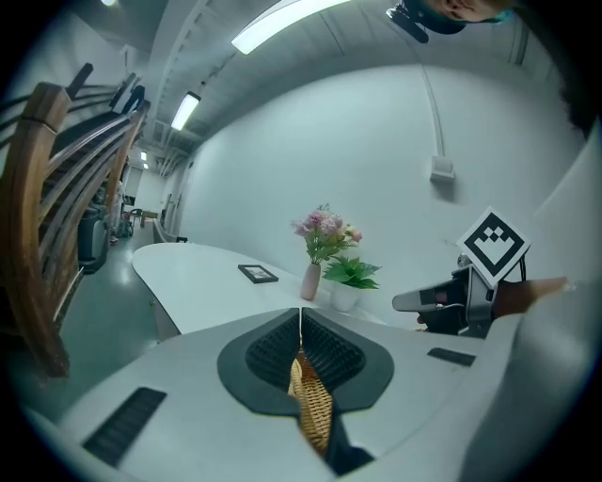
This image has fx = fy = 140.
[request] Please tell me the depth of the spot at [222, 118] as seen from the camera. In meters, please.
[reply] Around 1.93 m
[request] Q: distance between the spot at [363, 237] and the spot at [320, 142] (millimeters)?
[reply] Around 606 mm
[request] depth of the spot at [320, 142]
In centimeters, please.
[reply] Around 73 cm
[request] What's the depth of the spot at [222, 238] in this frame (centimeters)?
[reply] Around 118 cm
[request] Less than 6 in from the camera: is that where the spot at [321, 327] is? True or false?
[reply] True
